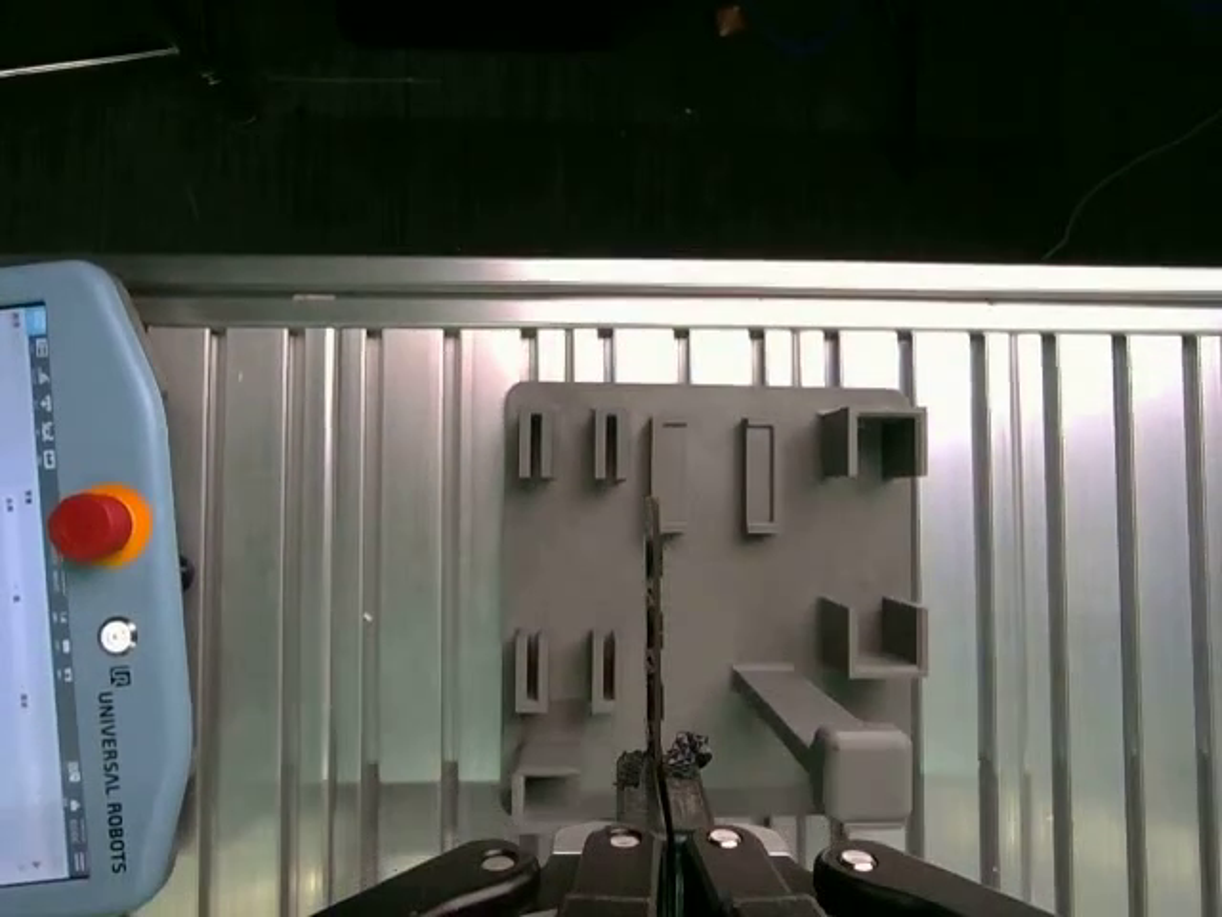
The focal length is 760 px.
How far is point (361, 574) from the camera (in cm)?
38.0
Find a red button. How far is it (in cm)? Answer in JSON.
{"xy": [90, 524], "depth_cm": 31.5}
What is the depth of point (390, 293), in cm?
39.5
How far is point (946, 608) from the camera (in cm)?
39.2
